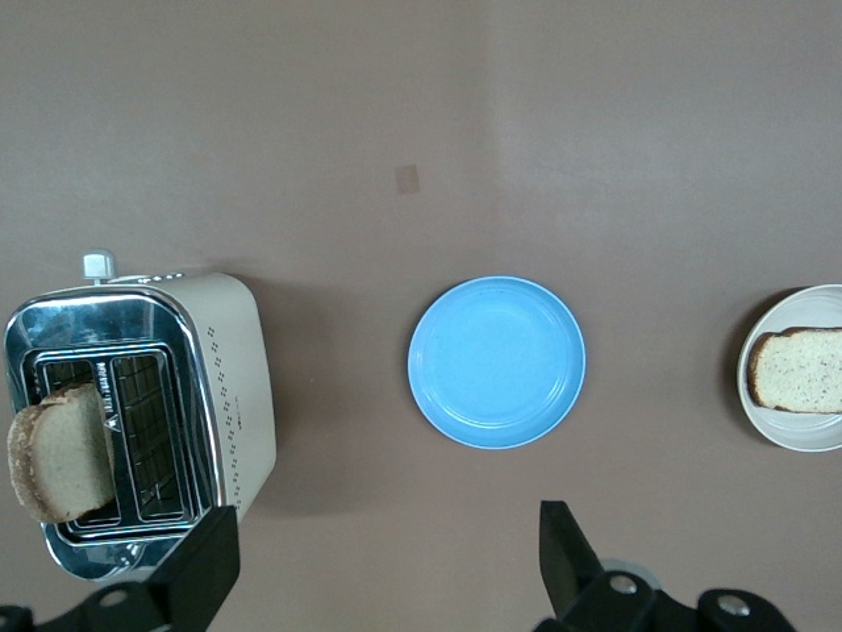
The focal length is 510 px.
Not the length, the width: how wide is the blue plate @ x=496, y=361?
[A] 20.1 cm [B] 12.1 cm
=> [A] 20.1 cm
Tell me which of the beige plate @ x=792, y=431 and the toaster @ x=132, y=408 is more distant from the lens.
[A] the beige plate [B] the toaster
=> [A] the beige plate
